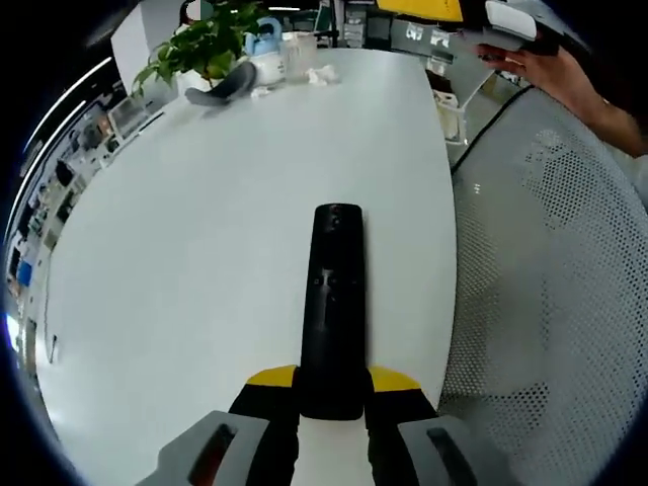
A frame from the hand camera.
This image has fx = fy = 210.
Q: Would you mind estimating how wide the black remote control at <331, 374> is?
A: around 3.5 centimetres
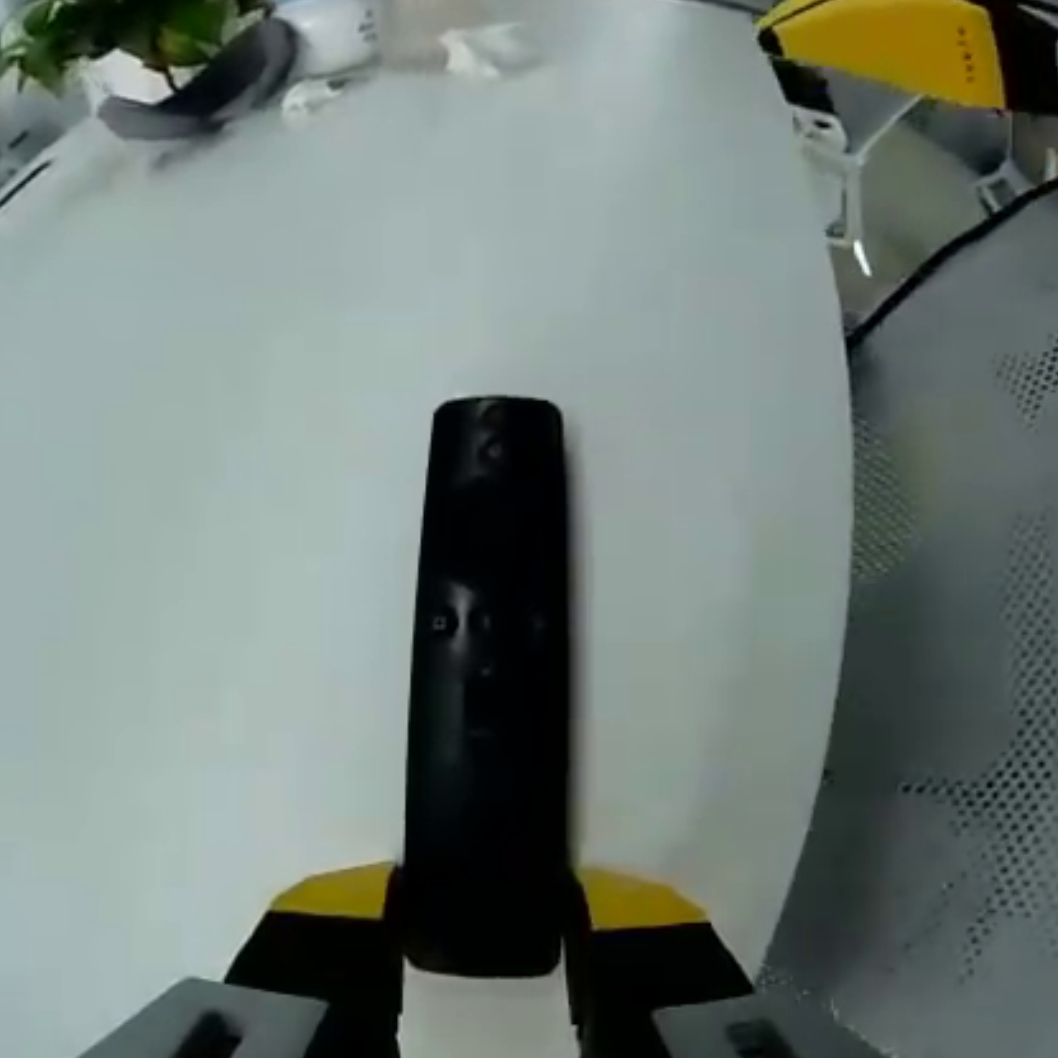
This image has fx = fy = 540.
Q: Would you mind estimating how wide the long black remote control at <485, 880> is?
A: around 3.5 centimetres
